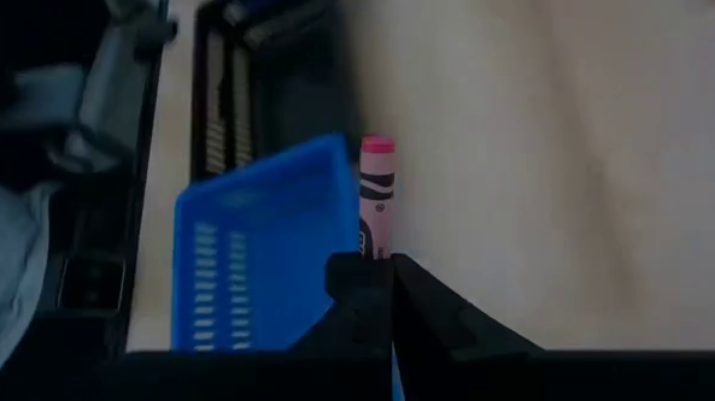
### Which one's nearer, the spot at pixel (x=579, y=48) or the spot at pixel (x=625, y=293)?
The spot at pixel (x=625, y=293).

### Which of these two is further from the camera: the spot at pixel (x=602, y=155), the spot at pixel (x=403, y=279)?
The spot at pixel (x=602, y=155).

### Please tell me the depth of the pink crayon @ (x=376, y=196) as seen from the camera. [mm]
94 mm.

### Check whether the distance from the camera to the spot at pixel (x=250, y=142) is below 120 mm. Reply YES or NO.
NO.

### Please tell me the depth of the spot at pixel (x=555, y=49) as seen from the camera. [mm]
218 mm.

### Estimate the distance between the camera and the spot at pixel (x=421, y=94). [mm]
247 mm.

